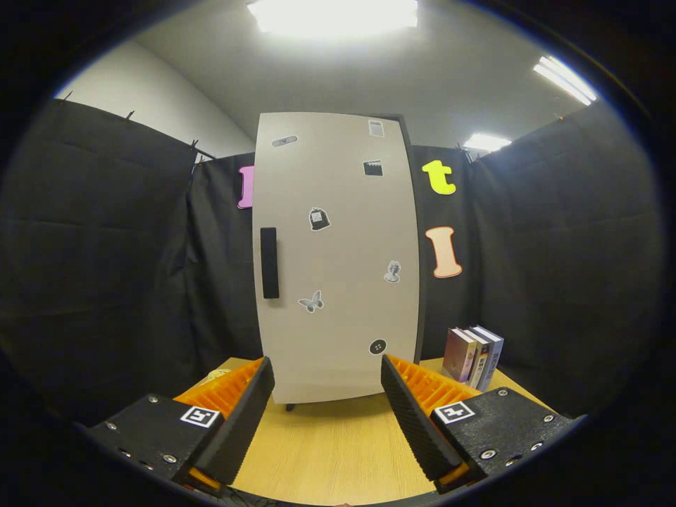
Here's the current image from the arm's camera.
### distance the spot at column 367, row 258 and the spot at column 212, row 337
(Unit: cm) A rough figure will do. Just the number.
103

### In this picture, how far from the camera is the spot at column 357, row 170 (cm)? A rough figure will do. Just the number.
41

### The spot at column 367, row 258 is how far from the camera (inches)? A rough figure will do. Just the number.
16

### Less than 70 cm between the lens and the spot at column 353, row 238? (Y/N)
Y

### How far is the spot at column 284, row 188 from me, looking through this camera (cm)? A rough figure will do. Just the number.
38

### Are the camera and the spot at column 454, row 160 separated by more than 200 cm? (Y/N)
N

